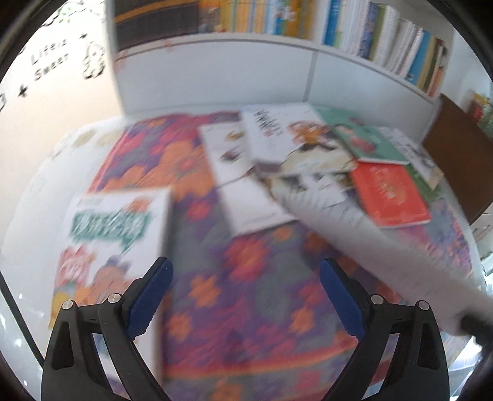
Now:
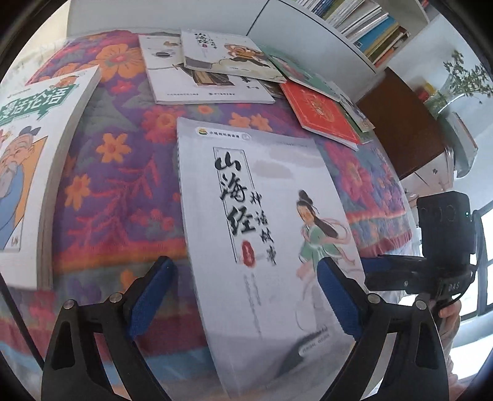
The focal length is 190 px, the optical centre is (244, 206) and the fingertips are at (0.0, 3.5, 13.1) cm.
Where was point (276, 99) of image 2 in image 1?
[348, 194]
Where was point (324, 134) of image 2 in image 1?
[397, 225]
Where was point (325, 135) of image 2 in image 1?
[397, 227]
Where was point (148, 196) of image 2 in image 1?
[241, 331]
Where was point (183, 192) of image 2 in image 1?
[270, 325]
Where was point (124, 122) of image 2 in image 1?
[209, 263]
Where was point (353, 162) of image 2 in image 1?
[423, 241]
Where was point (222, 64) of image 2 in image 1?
[292, 162]
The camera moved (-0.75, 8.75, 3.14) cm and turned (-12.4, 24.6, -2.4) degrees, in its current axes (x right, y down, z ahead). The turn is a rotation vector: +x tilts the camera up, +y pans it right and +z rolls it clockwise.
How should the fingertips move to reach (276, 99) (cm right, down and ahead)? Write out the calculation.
Match in image 1: (348, 194)
Lens distortion: too large to triangulate
Depth by eye ~ 25.0 cm
Right of the camera ~ 4.8 cm
Down from the camera ~ -16.0 cm
Offset = (right, down, depth) - fingertips = (4.8, -16.0, 25.0) - (0.0, 3.5, 13.1) = (4.8, -19.5, 11.9) cm
If I closed now, would that point be between the fingertips? no
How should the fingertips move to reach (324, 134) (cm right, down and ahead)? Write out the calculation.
Match in image 1: (397, 225)
Lens distortion: too large to triangulate
Depth by eye ~ 25.1 cm
Right of the camera ~ 12.0 cm
Down from the camera ~ -10.8 cm
Offset = (right, down, depth) - fingertips = (12.0, -10.8, 25.1) - (0.0, 3.5, 13.1) = (12.0, -14.3, 12.0) cm
If I closed now, would that point be between the fingertips? no
